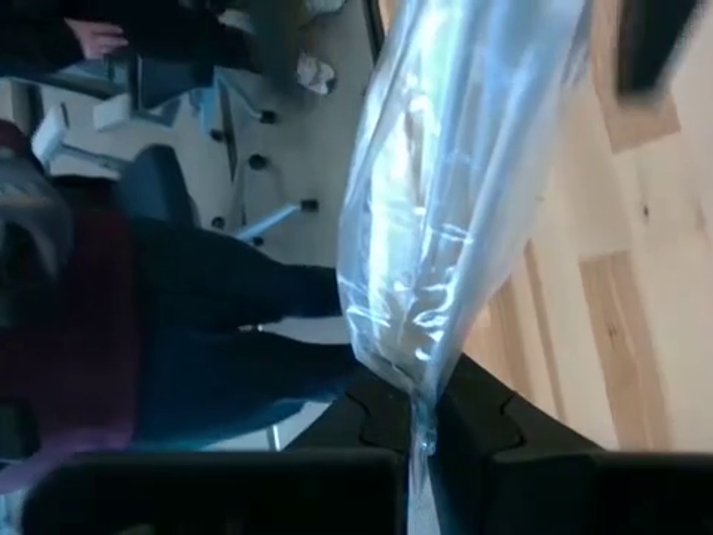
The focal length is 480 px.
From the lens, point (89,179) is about 174.0 centimeters away.
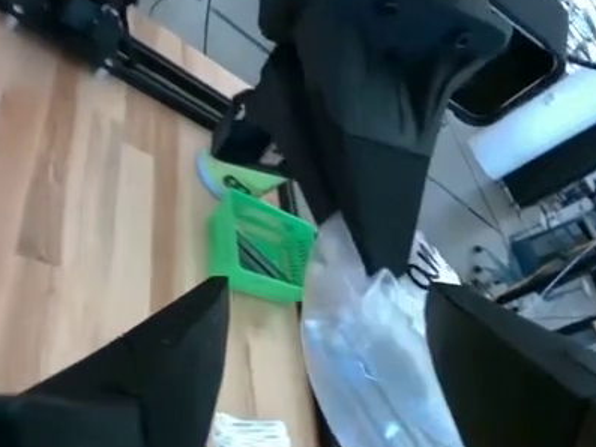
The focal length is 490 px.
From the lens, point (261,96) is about 17.0 centimeters away.
